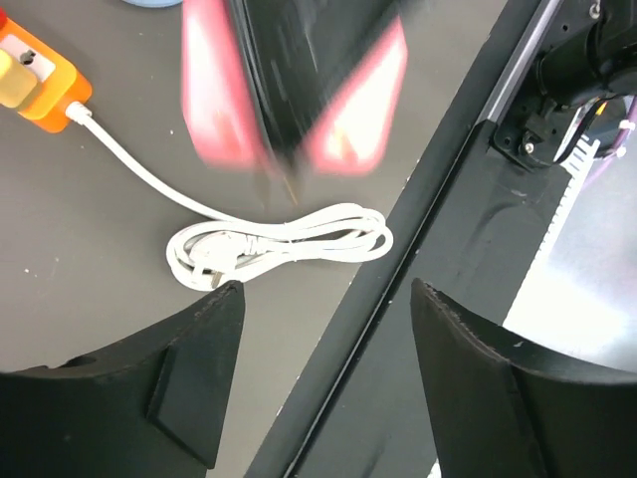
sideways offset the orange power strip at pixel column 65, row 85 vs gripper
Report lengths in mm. 180 mm to the left
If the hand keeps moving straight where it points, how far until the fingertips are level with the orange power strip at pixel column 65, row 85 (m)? 0.168 m
